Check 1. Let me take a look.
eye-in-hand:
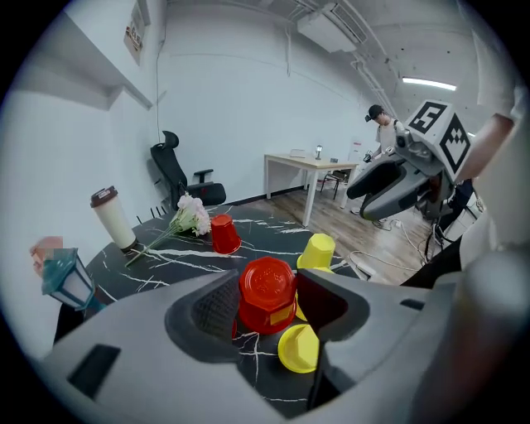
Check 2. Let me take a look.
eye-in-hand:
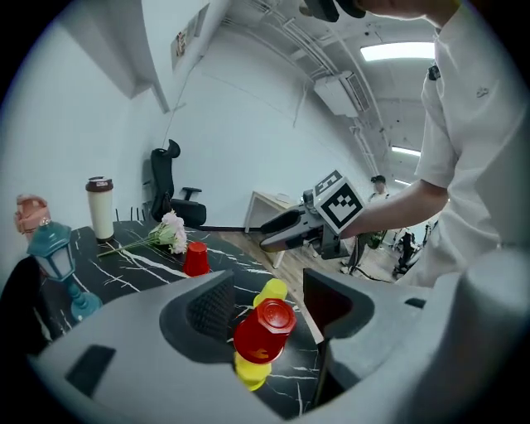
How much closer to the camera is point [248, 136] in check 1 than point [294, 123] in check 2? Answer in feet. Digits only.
1.2
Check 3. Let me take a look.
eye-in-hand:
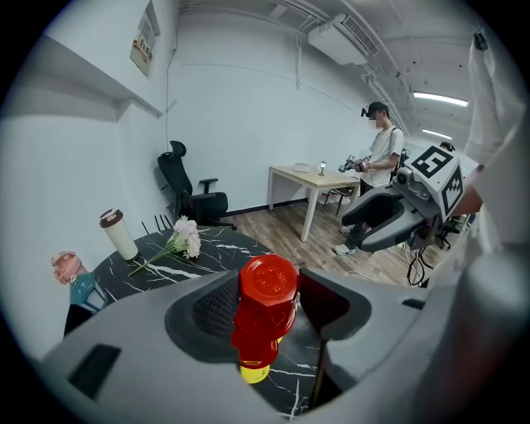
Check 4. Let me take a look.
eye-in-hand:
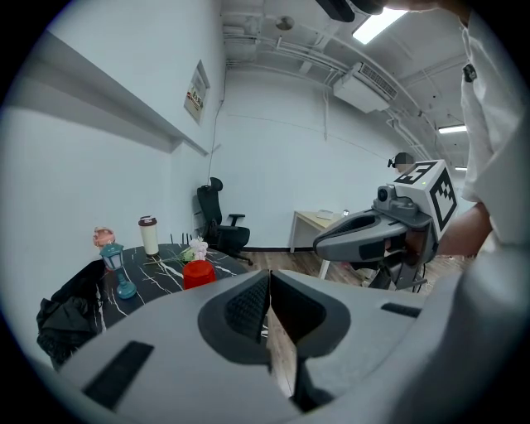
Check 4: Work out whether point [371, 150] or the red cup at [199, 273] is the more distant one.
point [371, 150]
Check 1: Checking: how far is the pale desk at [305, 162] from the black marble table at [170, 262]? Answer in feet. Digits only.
4.5
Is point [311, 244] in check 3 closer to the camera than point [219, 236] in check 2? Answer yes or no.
yes
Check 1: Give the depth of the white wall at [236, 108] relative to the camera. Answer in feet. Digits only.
4.3
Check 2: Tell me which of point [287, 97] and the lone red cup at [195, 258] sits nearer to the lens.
lone red cup at [195, 258]
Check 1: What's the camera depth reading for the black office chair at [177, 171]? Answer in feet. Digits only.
3.7
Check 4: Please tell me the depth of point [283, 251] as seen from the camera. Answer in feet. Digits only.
6.9
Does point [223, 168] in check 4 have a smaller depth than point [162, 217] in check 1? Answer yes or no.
no
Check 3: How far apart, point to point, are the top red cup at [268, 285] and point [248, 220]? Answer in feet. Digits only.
5.9
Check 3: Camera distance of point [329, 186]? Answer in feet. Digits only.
4.0
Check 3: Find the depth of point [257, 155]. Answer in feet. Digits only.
5.6
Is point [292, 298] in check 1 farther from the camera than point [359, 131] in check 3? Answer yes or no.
no
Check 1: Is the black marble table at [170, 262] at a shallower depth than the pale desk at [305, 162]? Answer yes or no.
yes
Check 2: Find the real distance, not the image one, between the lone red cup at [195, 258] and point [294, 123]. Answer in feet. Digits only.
8.0
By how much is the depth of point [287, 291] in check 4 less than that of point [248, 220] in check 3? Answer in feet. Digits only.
5.9
